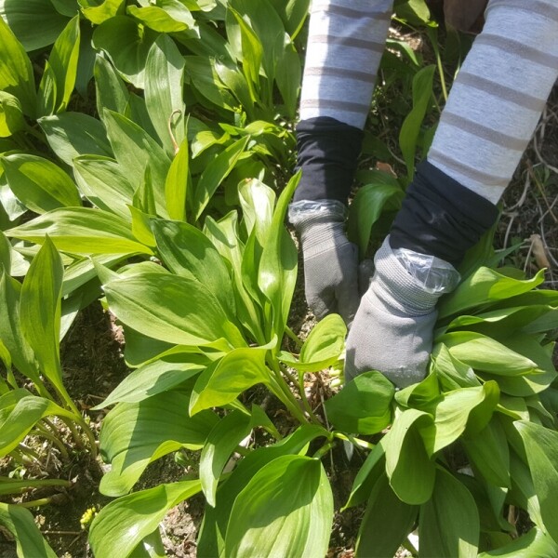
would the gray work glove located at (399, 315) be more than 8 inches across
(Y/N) N
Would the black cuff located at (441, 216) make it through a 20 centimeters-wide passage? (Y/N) Y
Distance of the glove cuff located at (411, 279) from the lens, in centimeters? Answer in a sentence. The glove cuff located at (411, 279) lies at roughly 105.6 centimeters from the camera.
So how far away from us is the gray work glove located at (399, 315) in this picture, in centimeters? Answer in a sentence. From the lens, the gray work glove located at (399, 315) is about 107.1 centimeters away.
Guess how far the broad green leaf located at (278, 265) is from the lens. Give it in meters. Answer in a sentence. The broad green leaf located at (278, 265) has a depth from the camera of 1.067 meters.
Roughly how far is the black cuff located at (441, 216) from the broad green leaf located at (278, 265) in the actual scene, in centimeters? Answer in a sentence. From the black cuff located at (441, 216) to the broad green leaf located at (278, 265) it is 19.2 centimeters.
